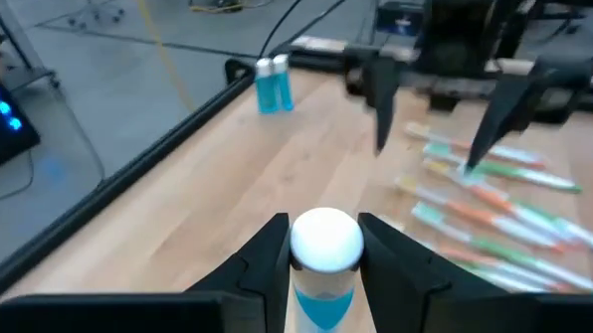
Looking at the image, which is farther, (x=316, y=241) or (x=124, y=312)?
(x=316, y=241)

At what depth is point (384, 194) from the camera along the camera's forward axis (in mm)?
409

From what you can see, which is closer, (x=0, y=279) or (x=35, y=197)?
(x=0, y=279)

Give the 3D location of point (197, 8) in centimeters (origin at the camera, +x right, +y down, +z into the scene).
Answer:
(-135.8, -216.6, 437.4)

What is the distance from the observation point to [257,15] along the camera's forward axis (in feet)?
12.92

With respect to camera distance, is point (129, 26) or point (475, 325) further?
point (129, 26)

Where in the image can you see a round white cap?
(325, 247)

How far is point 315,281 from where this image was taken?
0.09 meters

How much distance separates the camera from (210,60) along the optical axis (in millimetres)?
3000

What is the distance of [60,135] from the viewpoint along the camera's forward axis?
2176 millimetres

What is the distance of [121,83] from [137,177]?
108.12 inches

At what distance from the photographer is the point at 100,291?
1.080 ft

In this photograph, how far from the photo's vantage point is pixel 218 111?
0.59 m

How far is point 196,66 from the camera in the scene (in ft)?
9.59

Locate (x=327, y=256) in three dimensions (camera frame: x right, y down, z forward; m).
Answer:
(0.009, 0.026, 0.091)

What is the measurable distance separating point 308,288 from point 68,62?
13.213 feet

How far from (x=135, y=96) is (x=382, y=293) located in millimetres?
2860

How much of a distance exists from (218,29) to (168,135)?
3554 mm
